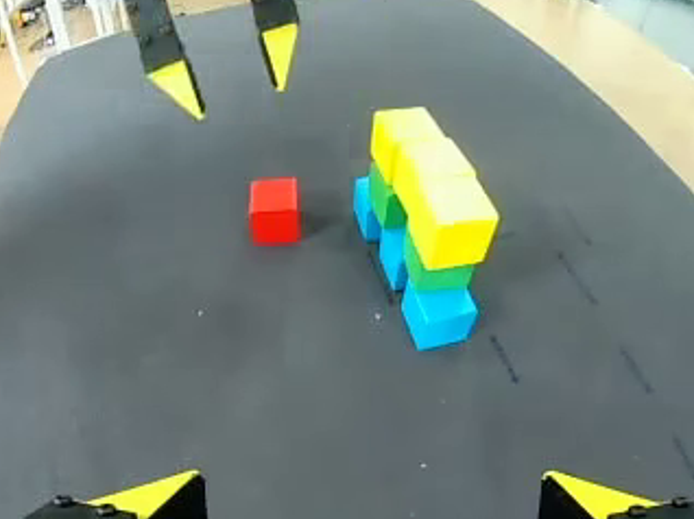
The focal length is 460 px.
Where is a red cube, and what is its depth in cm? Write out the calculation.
Position in the image: (276, 219)
Edge pixels: (274, 179), (274, 243)
Size in pixels = 243 - 179 = 64 px
True size ~ 4.1 cm
Distance from the camera = focal length * true size / size in pixels = 460 * 4.1 / 64 = 29.5 cm
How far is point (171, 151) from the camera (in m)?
0.34
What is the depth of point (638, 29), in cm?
260.5
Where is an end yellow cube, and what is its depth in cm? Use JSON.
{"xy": [435, 160], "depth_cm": 21.3}
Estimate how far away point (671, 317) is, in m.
0.29
